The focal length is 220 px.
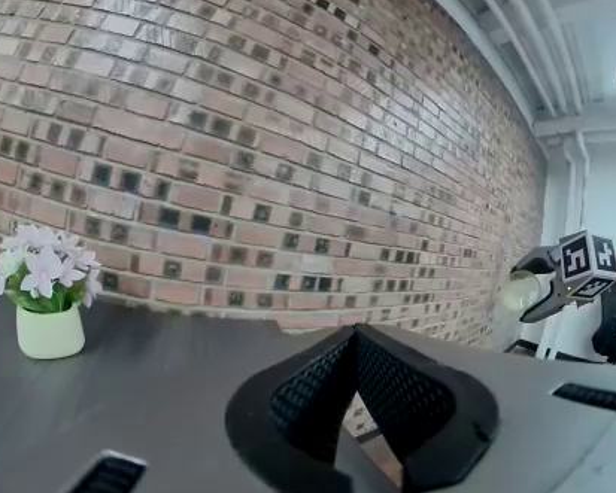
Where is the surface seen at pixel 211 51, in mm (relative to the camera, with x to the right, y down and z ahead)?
(-280, -480, 447)

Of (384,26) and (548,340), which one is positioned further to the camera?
(548,340)

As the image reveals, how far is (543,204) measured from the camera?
172.6 cm

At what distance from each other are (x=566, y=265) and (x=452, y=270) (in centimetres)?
88.5

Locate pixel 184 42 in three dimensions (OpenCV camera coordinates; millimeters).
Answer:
(-349, -489, 416)

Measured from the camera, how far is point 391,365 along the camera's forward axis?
0.254 ft

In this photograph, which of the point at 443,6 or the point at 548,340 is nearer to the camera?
the point at 443,6

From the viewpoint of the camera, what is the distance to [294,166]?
60.2 centimetres

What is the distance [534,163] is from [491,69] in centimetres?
124.9

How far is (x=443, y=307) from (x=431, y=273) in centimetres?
26.2

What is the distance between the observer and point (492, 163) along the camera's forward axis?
103.3cm

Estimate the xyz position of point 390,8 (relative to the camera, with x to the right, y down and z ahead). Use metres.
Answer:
(0.283, -0.977, 0.569)

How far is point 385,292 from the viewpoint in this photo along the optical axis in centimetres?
83.4

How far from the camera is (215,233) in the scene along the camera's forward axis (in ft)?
1.86

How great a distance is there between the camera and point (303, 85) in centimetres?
55.3

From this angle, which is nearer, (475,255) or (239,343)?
(239,343)

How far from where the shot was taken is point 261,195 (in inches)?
23.21

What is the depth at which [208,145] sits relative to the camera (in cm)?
51.3

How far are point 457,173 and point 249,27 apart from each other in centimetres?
104.2

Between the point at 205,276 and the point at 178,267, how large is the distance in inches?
2.73

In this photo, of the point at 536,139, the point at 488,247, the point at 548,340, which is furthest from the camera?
the point at 548,340

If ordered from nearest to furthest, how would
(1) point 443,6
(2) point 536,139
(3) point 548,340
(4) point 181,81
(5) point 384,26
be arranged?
(4) point 181,81, (5) point 384,26, (1) point 443,6, (2) point 536,139, (3) point 548,340

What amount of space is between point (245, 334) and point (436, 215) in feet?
2.80
